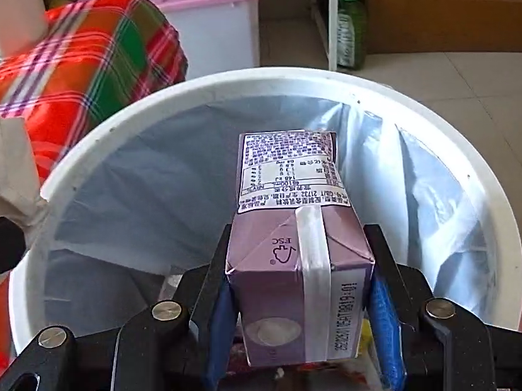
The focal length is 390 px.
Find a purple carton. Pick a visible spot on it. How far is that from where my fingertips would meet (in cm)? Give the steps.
Where the fingertips would meet: pixel (301, 248), depth ≈ 12.9 cm
Purple carton: pixel (297, 253), depth ≈ 9.1 cm
Ahead = object depth − fingertip depth = 9.1 − 12.9 = -3.8 cm
Right of the fingertips ≈ -0.1 cm
Down from the fingertips ≈ -0.9 cm
Total distance = √(ahead² + right² + down²) = √((-3.8)² + (-0.1)² + (-0.9)²) = 3.9 cm
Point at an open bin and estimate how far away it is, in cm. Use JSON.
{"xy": [495, 215], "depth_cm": 15.9}
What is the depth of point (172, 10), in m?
0.84
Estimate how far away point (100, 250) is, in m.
0.20
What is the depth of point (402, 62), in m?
1.18
